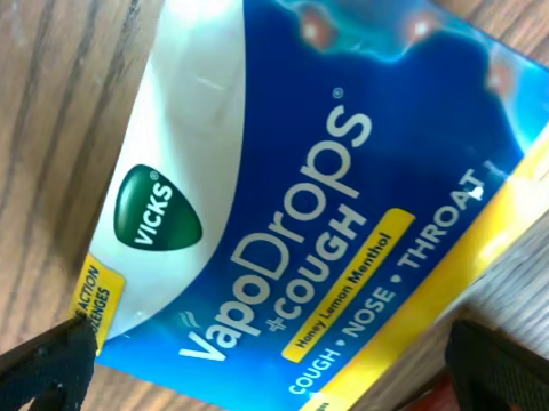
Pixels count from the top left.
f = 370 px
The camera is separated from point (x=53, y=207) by 4.3 inches.
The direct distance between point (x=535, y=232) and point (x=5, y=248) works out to 6.4 inches.
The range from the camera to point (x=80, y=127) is 3.9 inches.
